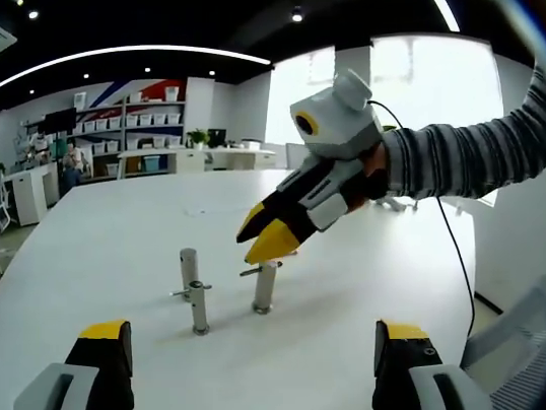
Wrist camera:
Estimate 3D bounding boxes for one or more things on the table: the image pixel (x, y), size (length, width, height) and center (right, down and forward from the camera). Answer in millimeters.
- metal cylinder: [196, 288]; [14, 9, 63]; [-68, 99, 174] mm

